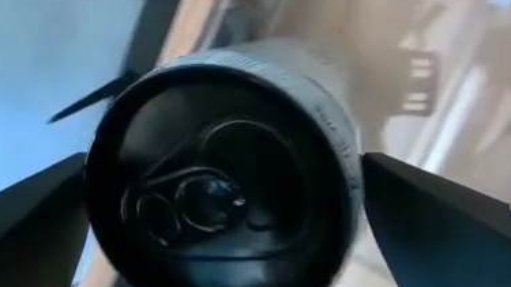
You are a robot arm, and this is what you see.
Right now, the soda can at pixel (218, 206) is 2.4 cm from the gripper tips.
